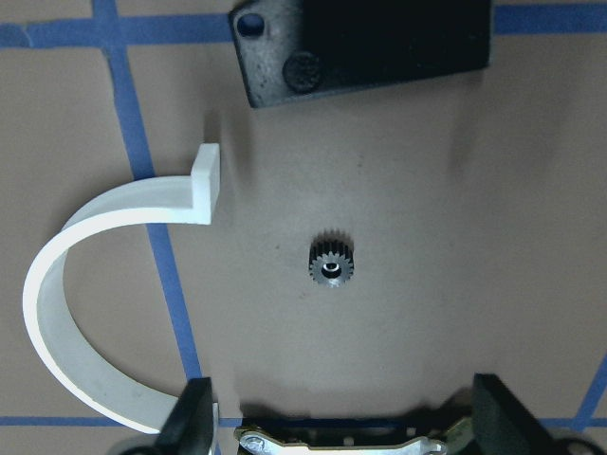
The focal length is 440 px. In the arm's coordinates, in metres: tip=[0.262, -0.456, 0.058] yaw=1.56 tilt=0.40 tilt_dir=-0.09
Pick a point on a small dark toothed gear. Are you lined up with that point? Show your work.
Small dark toothed gear: at (332, 261)
Where the gripper would land: (335, 289)
Offset right in the picture ≈ -0.001 m
Offset up in the picture ≈ 0.016 m
Picture right, in the arm's axes = (cos(yaw), sin(yaw)) = (cos(1.56), sin(1.56)) = (0.011, 1.000)
Picture up, in the arm's axes = (-sin(yaw), cos(yaw)) = (-1.000, 0.011)
Move = offset right × picture right + offset up × picture up = -0.001 × (0.011, 1.000) + 0.016 × (-1.000, 0.011) = (-0.016, -0.001) m
New position = tip + move = (0.262, -0.456) + (-0.016, -0.001) = (0.246, -0.457) m
Length of the move = √((-0.016)² + (-0.001)²) = 0.016 m
Lined up (within 0.02 m)? 0.016 < 0.02, so yes
